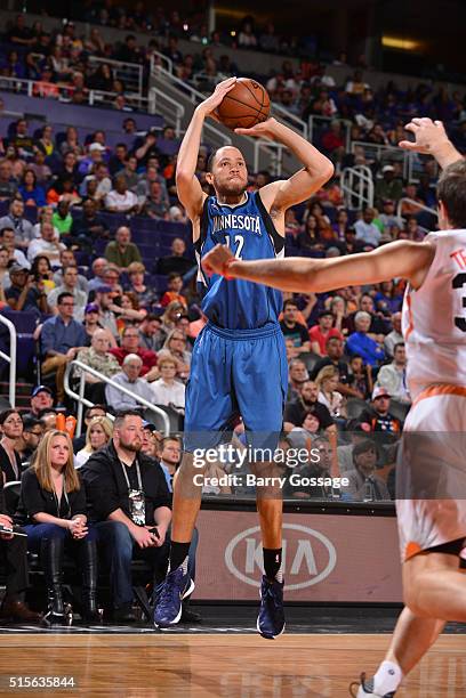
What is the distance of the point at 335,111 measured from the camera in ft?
71.9

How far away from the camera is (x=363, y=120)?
22188 millimetres

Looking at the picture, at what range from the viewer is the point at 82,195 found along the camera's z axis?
15.1 metres

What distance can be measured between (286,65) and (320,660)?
62.0 ft

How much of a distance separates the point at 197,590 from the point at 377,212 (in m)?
11.2

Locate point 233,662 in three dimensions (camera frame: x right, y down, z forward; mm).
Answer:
(3, 1645, 5758)

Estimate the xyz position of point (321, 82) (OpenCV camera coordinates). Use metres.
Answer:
(1.86, -5.62, 23.12)

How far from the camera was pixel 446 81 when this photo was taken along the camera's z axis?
2683 centimetres

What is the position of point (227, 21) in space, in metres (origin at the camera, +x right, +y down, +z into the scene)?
(-0.13, -8.30, 27.75)

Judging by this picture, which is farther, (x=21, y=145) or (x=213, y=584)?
(x=21, y=145)

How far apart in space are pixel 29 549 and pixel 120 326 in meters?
4.59

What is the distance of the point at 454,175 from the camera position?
3801 mm

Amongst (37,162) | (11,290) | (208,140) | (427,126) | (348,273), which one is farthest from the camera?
(208,140)

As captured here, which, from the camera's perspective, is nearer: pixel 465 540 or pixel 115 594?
pixel 465 540

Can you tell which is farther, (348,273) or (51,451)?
(51,451)

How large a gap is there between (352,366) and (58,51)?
358 inches

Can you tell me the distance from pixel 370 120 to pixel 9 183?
10.3m

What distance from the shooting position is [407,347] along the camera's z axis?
399 cm

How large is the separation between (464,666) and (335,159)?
15.3 m

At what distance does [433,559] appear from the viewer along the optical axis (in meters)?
3.69

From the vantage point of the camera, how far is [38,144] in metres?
15.6

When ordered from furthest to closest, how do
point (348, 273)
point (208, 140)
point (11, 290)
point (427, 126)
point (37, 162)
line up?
point (208, 140)
point (37, 162)
point (11, 290)
point (427, 126)
point (348, 273)

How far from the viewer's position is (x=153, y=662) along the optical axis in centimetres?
564
